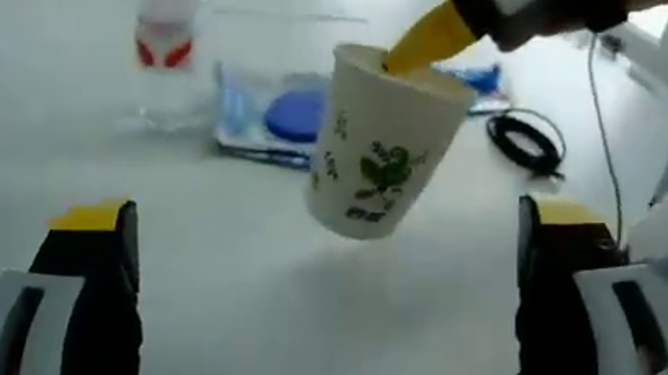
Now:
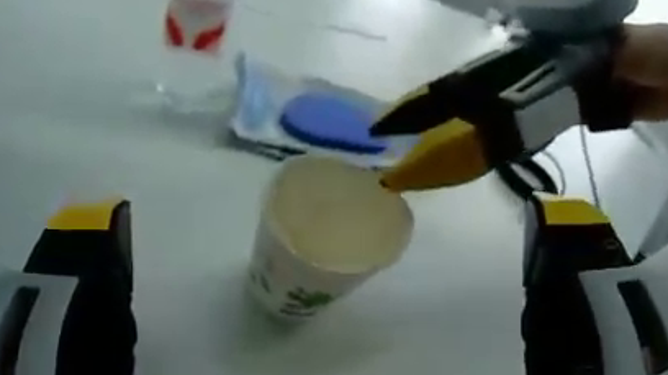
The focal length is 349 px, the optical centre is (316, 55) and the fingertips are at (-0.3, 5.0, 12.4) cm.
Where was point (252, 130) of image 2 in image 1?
[236, 137]
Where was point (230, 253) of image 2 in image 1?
[227, 260]
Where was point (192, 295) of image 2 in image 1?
[195, 307]
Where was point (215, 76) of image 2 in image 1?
[193, 89]
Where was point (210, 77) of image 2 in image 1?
[188, 92]
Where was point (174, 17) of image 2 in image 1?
[142, 39]
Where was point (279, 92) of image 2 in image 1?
[260, 94]
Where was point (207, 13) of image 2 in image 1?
[171, 32]
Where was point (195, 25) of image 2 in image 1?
[163, 44]
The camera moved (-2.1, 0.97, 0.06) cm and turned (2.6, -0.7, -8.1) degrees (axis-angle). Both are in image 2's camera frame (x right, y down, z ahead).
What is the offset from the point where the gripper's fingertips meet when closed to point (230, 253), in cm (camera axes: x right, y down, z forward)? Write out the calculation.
In image 1: (227, 260)
Lens distortion: too large to triangulate
Depth ~ 18.3 cm
Right of the camera ~ -5.3 cm
Down from the camera ~ 12.0 cm
Offset = (right, down, depth) - fingertips = (-5.3, 12.0, 18.3) - (-0.3, 5.0, 12.4) = (-5.0, 7.0, 5.9) cm
Between the fingers? no
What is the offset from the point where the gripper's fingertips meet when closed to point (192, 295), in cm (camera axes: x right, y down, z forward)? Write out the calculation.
In image 1: (195, 307)
Lens distortion: too large to triangulate
Depth ~ 14.8 cm
Right of the camera ~ -6.8 cm
Down from the camera ~ 13.1 cm
Offset = (right, down, depth) - fingertips = (-6.8, 13.1, 14.8) - (-0.3, 5.0, 12.4) = (-6.5, 8.1, 2.4) cm
Between the fingers? no
